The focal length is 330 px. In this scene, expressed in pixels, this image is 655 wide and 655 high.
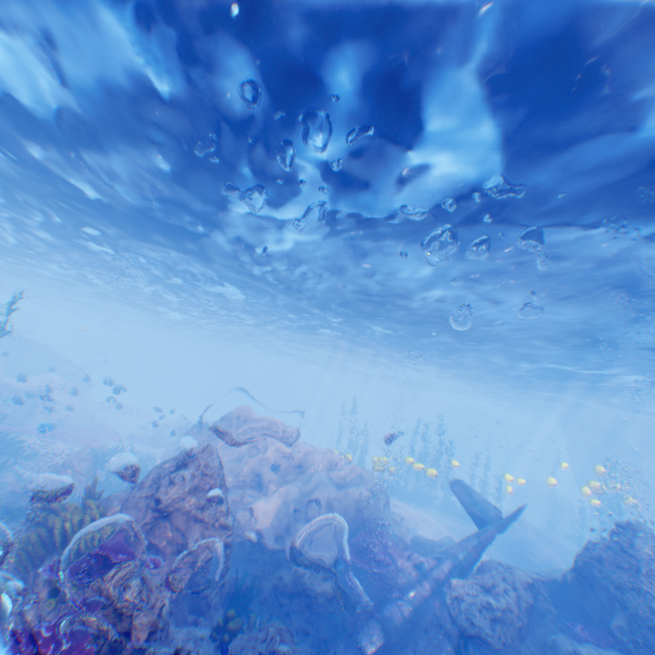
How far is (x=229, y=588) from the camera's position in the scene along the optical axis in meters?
9.45

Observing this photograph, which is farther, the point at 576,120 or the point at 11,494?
the point at 11,494

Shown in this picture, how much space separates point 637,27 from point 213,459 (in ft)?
38.7

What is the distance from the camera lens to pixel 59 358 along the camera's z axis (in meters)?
38.3

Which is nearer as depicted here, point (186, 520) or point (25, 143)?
point (186, 520)

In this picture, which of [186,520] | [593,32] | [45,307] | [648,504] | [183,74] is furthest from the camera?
[45,307]

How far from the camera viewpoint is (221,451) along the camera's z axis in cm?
1672

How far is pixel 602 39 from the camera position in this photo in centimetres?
503

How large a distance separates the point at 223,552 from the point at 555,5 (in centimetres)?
1262

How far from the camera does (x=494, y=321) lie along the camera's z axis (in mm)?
17484

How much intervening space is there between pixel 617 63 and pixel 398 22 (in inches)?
142

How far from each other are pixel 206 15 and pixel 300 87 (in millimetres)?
1983

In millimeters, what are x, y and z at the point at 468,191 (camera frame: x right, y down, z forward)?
(3756, -3620, 8742)

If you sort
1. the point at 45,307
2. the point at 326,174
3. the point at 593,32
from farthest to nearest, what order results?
the point at 45,307 → the point at 326,174 → the point at 593,32

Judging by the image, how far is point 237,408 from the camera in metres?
18.6

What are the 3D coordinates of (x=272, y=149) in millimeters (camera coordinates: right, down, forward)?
(-1477, -4791, 8836)

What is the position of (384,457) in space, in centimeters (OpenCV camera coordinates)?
(317, 728, 1828)

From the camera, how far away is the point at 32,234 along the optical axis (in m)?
20.5

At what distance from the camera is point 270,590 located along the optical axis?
37.1 feet

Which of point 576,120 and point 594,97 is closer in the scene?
point 594,97

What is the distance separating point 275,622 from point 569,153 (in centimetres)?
1138

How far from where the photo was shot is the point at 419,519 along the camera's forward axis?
23.1 meters

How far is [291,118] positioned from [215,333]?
130 feet
